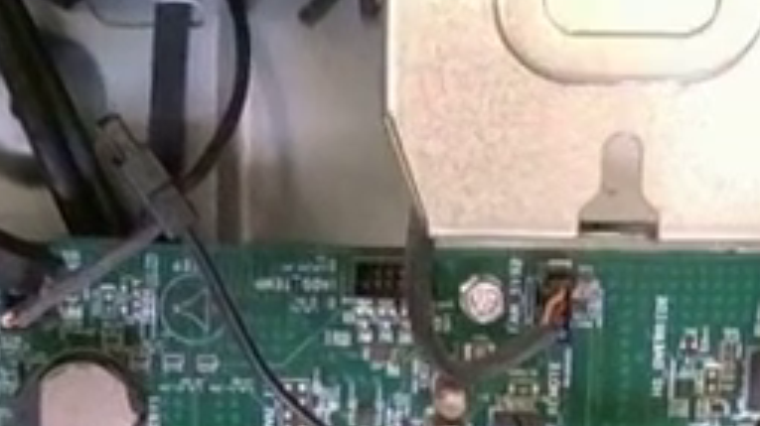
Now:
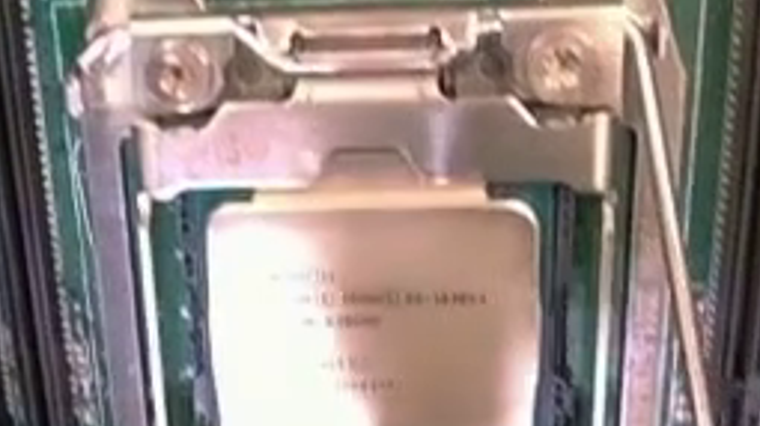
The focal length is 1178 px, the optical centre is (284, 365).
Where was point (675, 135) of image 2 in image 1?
out of view
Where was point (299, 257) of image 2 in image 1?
out of view
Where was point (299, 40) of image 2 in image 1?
out of view
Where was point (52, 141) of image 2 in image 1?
out of view
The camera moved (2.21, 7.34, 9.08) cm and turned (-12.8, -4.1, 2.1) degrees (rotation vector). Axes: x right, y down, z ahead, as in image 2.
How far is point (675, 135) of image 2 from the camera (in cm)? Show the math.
Match in image 1: out of view, so can't triangulate
Depth ≈ 14.6 cm
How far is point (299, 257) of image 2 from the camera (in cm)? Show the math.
Match in image 1: out of view, so can't triangulate
Depth ≈ 15.2 cm
